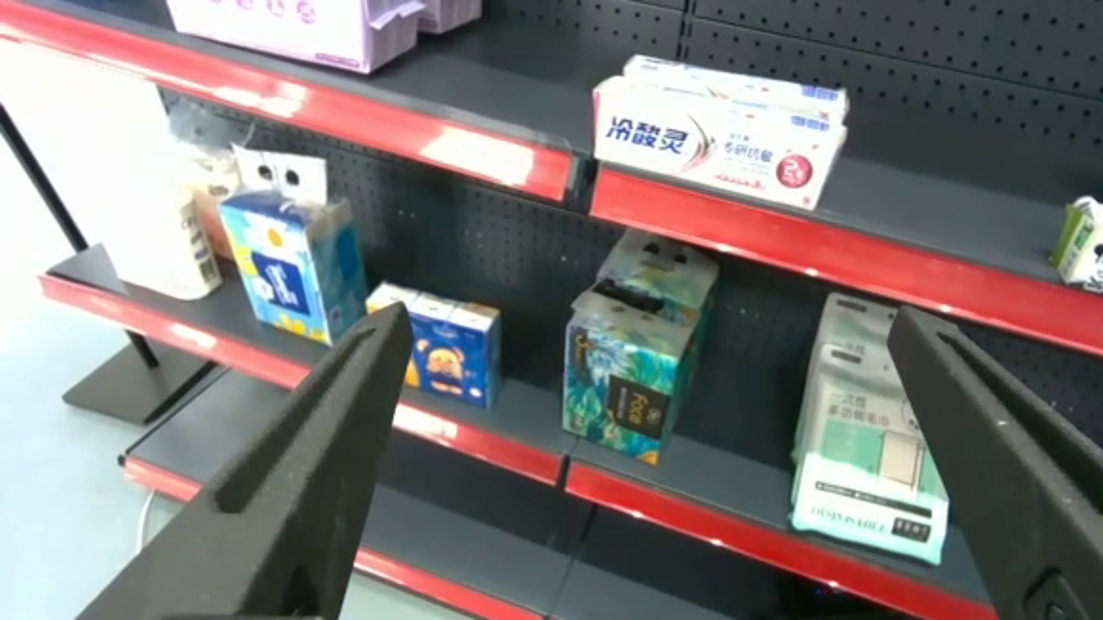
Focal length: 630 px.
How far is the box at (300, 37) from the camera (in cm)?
57.0
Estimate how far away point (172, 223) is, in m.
0.820
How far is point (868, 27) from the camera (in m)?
0.643
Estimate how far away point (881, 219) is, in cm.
49.3
